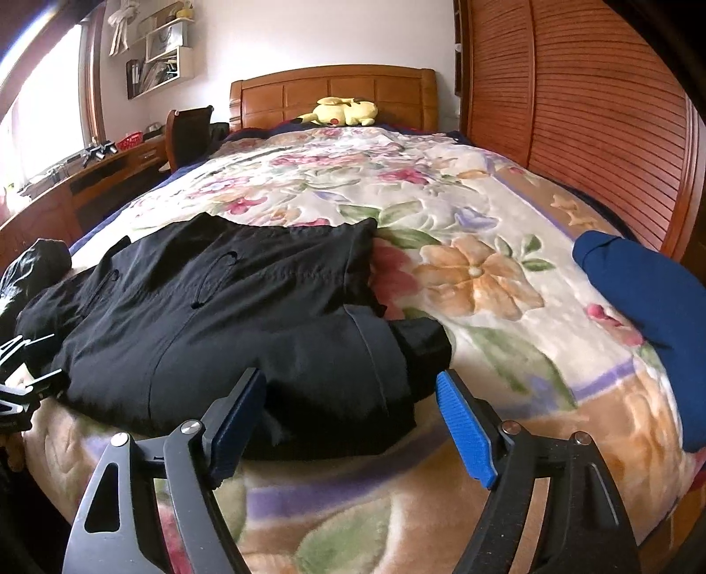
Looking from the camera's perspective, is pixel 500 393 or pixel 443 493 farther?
pixel 500 393

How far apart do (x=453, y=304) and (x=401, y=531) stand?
0.182 meters

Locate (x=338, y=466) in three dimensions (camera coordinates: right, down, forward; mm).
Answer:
(-10, 94, 131)

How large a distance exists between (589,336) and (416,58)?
6.488ft

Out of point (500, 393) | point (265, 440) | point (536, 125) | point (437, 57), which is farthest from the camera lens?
point (437, 57)

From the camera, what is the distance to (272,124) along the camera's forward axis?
1.591 metres

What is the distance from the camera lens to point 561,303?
0.758ft

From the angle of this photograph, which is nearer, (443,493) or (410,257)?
(443,493)

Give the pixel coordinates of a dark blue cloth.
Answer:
(639, 309)

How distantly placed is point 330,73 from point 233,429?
199.5cm

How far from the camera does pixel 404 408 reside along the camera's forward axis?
118 millimetres

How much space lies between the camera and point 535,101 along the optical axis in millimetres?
604

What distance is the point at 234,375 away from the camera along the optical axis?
0.128 metres

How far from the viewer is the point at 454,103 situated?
60.09 inches

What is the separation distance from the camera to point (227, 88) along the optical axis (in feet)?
4.845

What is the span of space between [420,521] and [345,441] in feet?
0.195

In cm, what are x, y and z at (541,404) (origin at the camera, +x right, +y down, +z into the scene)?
(12.3, 7.5, 14.7)

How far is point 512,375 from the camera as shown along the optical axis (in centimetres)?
16.9
